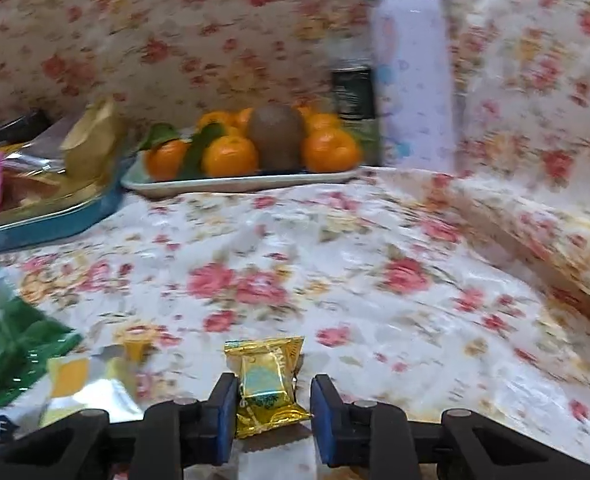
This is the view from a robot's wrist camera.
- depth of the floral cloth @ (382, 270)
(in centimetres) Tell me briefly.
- 23.3 cm from the camera.
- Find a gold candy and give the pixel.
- (270, 388)
